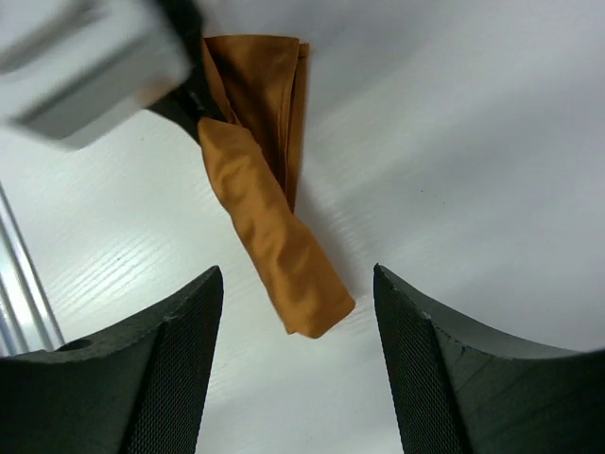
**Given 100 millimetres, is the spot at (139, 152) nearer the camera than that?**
No

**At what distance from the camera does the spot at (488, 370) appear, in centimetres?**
About 5.9 centimetres

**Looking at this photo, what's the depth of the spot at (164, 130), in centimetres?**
About 27.7 centimetres

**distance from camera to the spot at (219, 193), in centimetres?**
About 22.8 centimetres

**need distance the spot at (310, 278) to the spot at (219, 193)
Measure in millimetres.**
About 76 millimetres

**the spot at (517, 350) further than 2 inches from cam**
Yes

